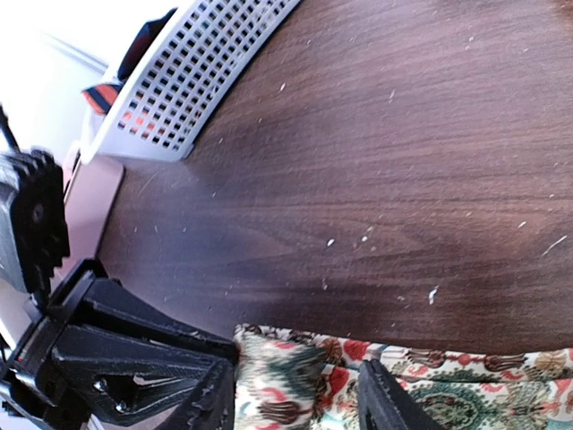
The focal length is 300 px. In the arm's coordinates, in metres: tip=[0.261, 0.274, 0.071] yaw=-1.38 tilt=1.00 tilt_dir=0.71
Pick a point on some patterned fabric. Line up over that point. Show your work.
Patterned fabric: at (470, 391)
Where the gripper would land: (371, 360)
Gap right in the image ≈ 0.050 m
Gap up in the image ≈ -0.018 m
Image right, in the arm's axes = (cos(yaw), sin(yaw)) = (cos(-1.38), sin(-1.38)) = (0.190, -0.982)
Image up, in the arm's axes = (-sin(yaw), cos(yaw)) = (0.982, 0.190)
Move = gap right · image right + gap up · image up = 0.050 · (0.190, -0.982) + (-0.018) · (0.982, 0.190) = (-0.008, -0.053) m
New position = tip + move = (0.261, 0.274) + (-0.008, -0.053) = (0.253, 0.221) m
Distance to move = √((-0.008)² + (-0.053)²) = 0.054 m
Lined up before moving (within 0.02 m)? 0.054 ≥ 0.02, so no
